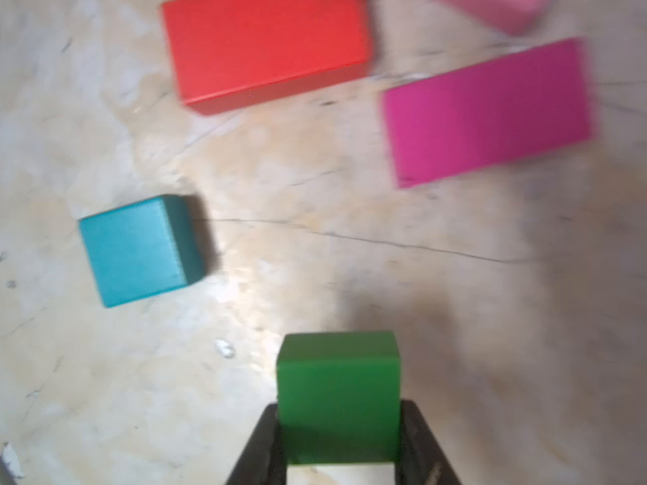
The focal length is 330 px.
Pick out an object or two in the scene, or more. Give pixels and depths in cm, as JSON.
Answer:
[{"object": "beige marbled counter", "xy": [630, 360], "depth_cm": 11.7}, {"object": "teal square block", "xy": [139, 250], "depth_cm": 11.1}]

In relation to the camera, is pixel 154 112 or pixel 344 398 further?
pixel 154 112

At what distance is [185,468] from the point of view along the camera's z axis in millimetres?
134

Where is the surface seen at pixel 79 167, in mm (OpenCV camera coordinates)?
(-90, -26, 126)

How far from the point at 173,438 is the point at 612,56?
0.206 meters

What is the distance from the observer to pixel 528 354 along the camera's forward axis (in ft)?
0.392

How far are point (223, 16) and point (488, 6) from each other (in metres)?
0.082

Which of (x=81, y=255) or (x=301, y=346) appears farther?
(x=81, y=255)

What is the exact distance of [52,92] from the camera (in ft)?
0.407

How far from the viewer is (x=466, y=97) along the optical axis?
3.94 inches

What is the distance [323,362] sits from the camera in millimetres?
83

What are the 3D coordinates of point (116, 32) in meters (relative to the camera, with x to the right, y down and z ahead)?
(-0.073, -0.069, 0.120)

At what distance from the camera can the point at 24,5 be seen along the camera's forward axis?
0.400 feet

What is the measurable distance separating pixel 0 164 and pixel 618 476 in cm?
25.6

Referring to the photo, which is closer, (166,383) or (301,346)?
(301,346)

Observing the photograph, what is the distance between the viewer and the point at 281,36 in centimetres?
10.2

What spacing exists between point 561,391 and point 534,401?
0.010 meters

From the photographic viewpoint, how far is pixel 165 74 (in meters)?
0.120
